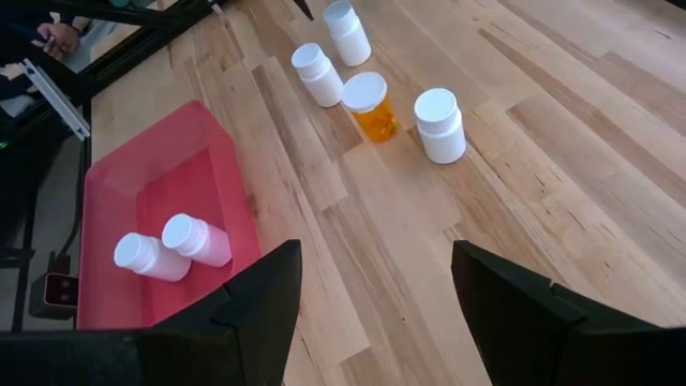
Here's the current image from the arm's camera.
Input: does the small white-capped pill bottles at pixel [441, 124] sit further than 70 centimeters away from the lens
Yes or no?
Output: no
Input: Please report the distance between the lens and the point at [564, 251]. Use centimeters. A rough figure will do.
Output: 28 centimeters
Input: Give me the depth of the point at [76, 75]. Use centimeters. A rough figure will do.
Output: 64 centimeters
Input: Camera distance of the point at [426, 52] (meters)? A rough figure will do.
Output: 0.42 meters
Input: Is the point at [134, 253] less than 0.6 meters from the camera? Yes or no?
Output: yes
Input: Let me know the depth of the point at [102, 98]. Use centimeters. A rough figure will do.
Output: 66 centimeters
